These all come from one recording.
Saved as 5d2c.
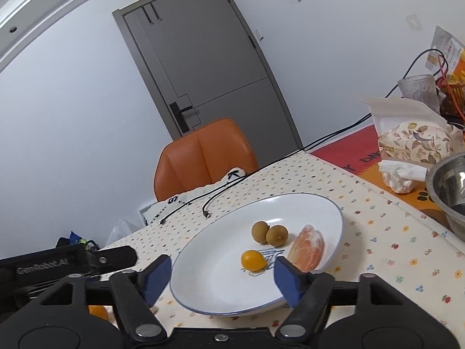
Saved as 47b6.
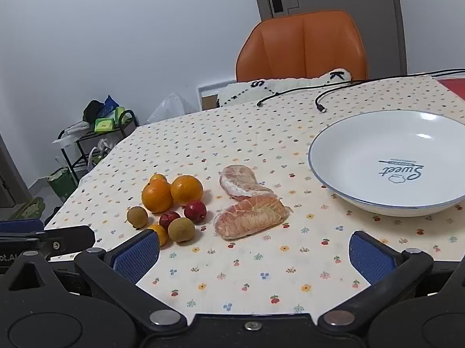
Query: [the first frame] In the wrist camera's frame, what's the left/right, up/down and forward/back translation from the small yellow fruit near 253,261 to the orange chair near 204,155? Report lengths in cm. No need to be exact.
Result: Left: 11 cm, up: 26 cm, forward: 76 cm
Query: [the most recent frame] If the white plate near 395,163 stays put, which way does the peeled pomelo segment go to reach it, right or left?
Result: Right
